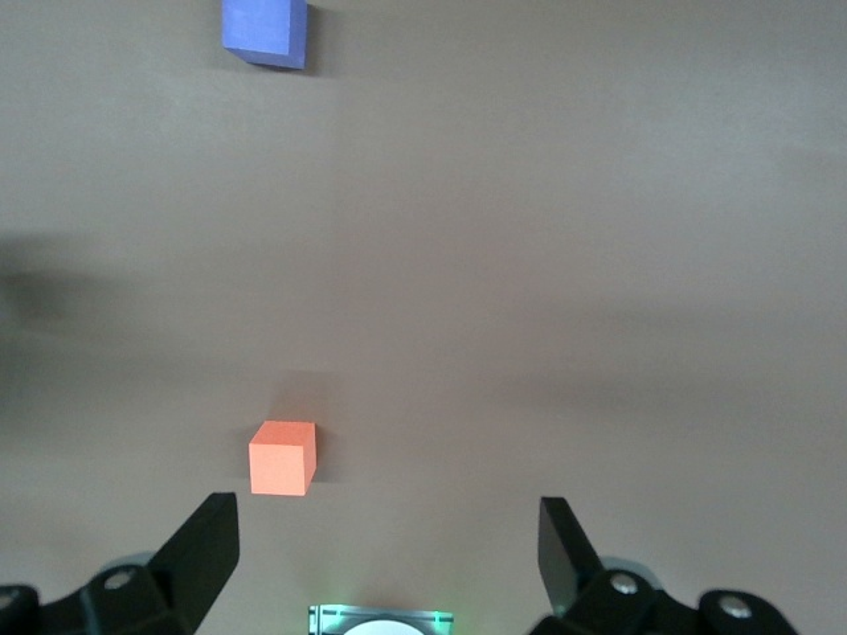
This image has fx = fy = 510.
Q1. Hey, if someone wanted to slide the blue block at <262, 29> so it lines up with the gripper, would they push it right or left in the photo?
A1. Right

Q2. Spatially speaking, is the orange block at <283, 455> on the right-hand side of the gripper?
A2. No

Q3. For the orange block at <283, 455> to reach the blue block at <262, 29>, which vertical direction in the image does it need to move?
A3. Up

